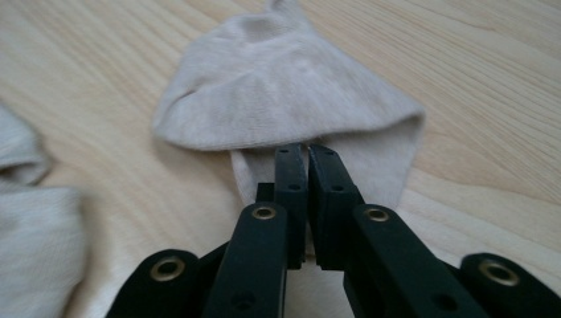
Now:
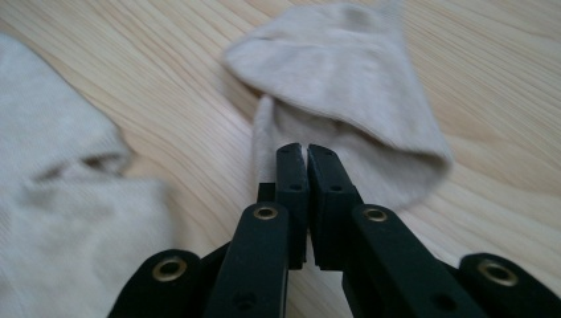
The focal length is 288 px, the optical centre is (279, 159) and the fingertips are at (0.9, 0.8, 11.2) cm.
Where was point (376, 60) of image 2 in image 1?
[304, 57]
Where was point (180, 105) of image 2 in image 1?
[110, 109]
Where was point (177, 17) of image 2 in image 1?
[112, 19]
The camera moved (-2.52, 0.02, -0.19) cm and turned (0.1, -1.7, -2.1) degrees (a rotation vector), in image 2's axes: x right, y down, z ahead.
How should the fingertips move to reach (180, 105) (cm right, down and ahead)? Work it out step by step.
Match in image 1: (110, 109)
Lens distortion: small
Corrected for the turn = (110, 109) rotated by (-0.1, 1.7, 2.1) degrees = (123, 104)
Shift in x = 123 − 180 = -57 px
Pixels from centre = 123 − 279 = -156 px
Depth = (focal length × move right − pixels from centre × move ahead) ÷ shift = (288 × (-2.52) − (-156) × (-0.19)) ÷ (-57) = (-725.76 − 29.64) ÷ (-57) = -755.4 ÷ (-57) = 13.3 cm
Right of the camera = (x − centre x) × depth ÷ focal length = (180 − 279) × 13.3 ÷ 288 = -4.6 cm
Down from the camera = (y − centre y) × depth ÷ focal length = (105 − 159) × 13.3 ÷ 288 = -2.5 cm
Offset = (right, down, depth) − fingertips = (-4.6, -2.5, 13.3) − (0.9, 0.8, 11.2) = (-5.5, -3.3, 2.1) cm
Would the fingertips close on that exact spot? no
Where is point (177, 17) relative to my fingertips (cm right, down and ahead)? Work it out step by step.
Match in image 1: (112, 19)
Lens distortion: small
Corrected for the turn = (112, 19) rotated by (-0.1, 1.7, 2.1) degrees = (128, 16)
Shift in x = 128 − 177 = -49 px
Pixels from centre = 128 − 279 = -151 px
Depth = (focal length × move right − pixels from centre × move ahead) ÷ shift = (288 × (-2.52) − (-151) × (-0.19)) ÷ (-49) = (-725.76 − 28.69) ÷ (-49) = -754.45 ÷ (-49) = 15.4 cm
Right of the camera = (x − centre x) × depth ÷ focal length = (177 − 279) × 15.4 ÷ 288 = -5.5 cm
Down from the camera = (y − centre y) × depth ÷ focal length = (17 − 159) × 15.4 ÷ 288 = -7.6 cm
Offset = (right, down, depth) − fingertips = (-5.5, -7.6, 15.4) − (0.9, 0.8, 11.2) = (-6.4, -8.4, 4.2) cm
Would the fingertips close on that exact spot? no
